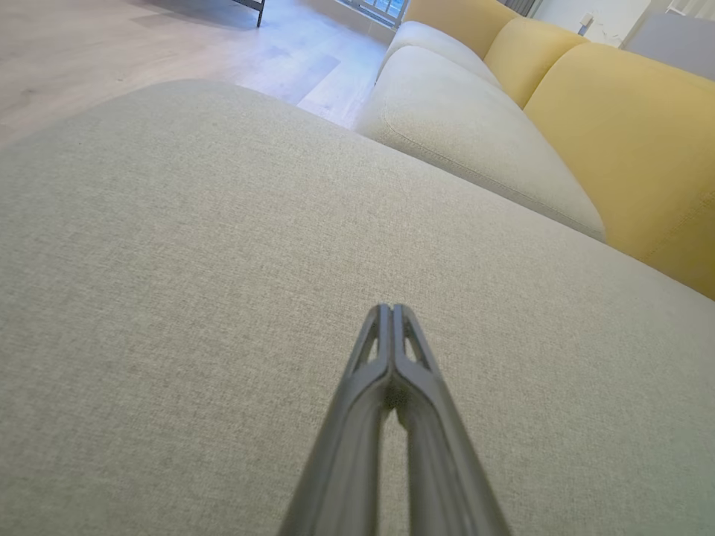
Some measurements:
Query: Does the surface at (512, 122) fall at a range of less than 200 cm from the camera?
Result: yes
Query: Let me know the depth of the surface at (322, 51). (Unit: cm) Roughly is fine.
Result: 226
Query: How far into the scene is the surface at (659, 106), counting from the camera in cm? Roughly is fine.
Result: 80
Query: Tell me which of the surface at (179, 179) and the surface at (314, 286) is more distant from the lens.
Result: surface at (179, 179)
